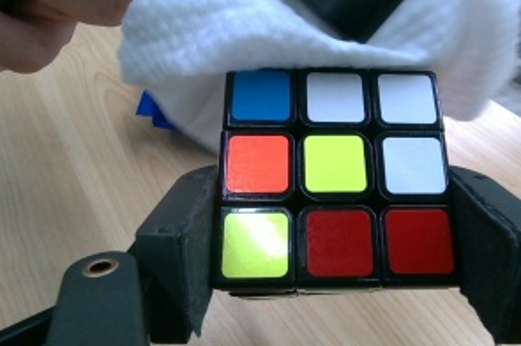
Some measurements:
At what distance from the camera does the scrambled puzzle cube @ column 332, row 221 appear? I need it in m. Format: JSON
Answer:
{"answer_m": 0.087}
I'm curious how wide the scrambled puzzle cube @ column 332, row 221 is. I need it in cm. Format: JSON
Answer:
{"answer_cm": 5.4}
